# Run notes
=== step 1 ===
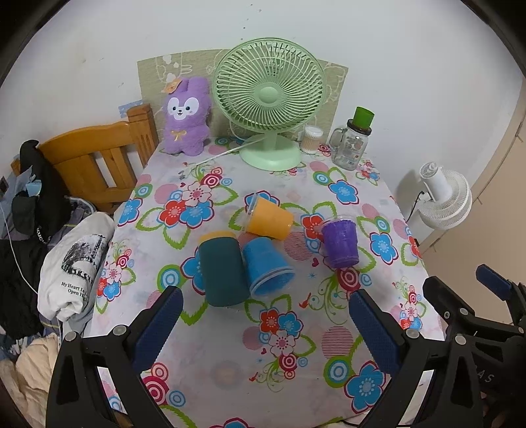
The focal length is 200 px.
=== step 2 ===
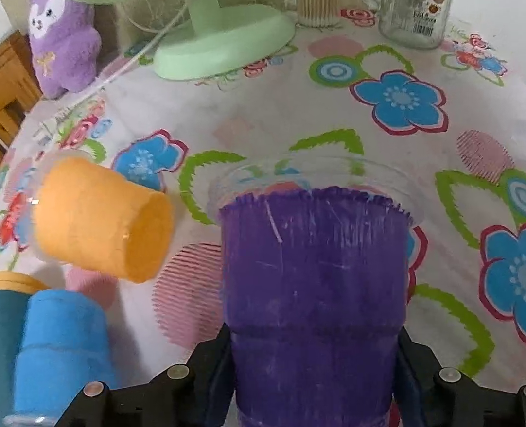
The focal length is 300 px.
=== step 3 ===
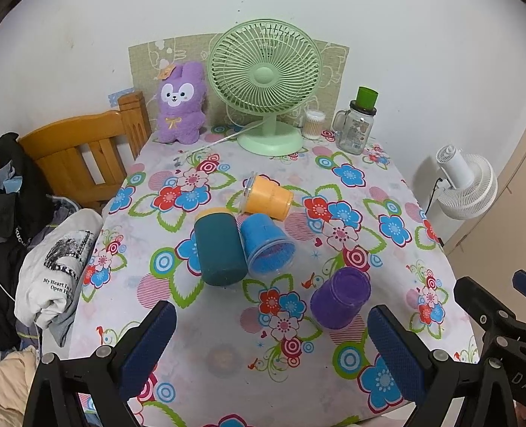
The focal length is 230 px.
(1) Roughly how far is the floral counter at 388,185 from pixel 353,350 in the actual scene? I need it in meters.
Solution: It's about 0.417 meters.
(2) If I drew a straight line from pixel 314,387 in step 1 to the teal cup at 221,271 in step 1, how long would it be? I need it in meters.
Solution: Approximately 0.231 meters.
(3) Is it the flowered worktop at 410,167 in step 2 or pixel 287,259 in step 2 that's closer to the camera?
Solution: Should be pixel 287,259 in step 2.
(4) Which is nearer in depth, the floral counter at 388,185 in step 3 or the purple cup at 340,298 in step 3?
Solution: The purple cup is closer.
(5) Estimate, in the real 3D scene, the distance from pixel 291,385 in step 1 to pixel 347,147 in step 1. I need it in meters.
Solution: Close to 0.560 meters.
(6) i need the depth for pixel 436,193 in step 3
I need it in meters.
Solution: Roughly 0.697 meters.
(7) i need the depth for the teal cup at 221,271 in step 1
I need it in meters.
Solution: Around 0.280 meters.
